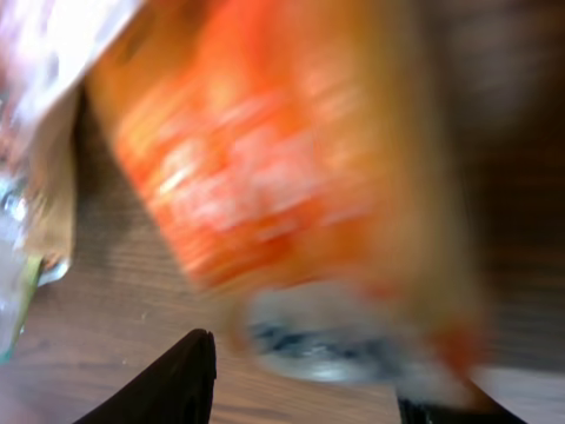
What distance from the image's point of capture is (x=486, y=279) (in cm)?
7.4

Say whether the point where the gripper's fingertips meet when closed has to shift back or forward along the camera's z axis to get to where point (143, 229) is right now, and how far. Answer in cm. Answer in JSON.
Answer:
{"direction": "forward", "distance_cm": 3.2}

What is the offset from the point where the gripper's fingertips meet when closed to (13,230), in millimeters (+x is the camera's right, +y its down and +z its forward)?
(-80, -29, 15)

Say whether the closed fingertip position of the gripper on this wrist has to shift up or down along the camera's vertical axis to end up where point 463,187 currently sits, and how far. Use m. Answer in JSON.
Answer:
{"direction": "up", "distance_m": 0.039}

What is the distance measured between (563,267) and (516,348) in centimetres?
2.3

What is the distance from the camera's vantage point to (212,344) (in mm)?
97

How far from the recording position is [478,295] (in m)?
0.077

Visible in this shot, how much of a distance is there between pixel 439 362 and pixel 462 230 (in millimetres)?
28

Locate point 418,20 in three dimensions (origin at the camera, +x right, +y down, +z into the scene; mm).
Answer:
(21, -30, 59)

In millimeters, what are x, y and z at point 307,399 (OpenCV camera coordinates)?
(9, 64, 129)

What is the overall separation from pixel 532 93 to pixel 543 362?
2.24 inches

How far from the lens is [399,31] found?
6.0cm

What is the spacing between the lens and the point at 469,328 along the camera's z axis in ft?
0.264

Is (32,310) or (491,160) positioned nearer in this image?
(491,160)

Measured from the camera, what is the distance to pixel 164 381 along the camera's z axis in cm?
6.8

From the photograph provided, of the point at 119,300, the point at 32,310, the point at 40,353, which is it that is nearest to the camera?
the point at 119,300

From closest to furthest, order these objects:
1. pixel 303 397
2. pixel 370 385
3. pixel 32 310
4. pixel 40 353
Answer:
pixel 370 385
pixel 303 397
pixel 32 310
pixel 40 353

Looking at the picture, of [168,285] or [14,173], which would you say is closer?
[14,173]

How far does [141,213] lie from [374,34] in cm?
9.0

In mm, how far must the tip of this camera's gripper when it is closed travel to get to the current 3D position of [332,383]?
31

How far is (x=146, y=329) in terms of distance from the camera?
0.164m

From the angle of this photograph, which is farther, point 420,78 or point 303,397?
point 303,397

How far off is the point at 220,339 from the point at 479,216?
3.97 inches

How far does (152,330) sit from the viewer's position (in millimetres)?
161

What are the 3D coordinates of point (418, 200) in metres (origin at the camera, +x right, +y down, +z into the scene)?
(0.025, -0.002, 0.069)

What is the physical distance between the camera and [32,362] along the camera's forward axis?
28.5cm

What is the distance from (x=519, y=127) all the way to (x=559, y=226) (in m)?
0.019
